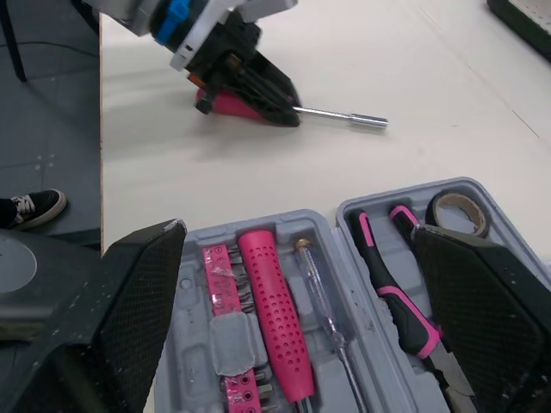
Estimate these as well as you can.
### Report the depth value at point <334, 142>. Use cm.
29.6

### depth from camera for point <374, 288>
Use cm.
21.0

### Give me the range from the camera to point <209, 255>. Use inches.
8.6

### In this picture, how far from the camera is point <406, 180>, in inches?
10.8

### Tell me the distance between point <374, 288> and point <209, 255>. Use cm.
10.6

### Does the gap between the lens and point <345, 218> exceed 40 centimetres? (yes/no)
no

